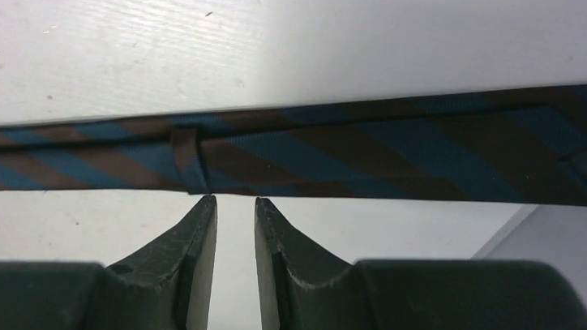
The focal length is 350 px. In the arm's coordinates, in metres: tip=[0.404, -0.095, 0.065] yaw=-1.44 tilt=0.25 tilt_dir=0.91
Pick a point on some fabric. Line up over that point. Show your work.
Fabric: at (483, 147)
Where the gripper would land: (252, 131)
Error right in the picture ≈ 0.112 m
Error up in the picture ≈ 0.008 m, ignoring height (the point only appears below the landing spot because of the viewpoint)
Picture right, in the arm's axes = (cos(yaw), sin(yaw)) = (cos(-1.44), sin(-1.44)) = (0.130, -0.991)
Picture up, in the arm's axes = (-sin(yaw), cos(yaw)) = (0.991, 0.130)
Move = error right × picture right + error up × picture up = 0.112 × (0.130, -0.991) + 0.008 × (0.991, 0.130) = (0.022, -0.110) m
Goal = tip + move = (0.404, -0.095) + (0.022, -0.110) = (0.426, -0.205) m
Length of the move = √(0.022² + (-0.110)²) = 0.112 m
Lined up already (within 0.02 m)? 0.112 ≥ 0.02, so no
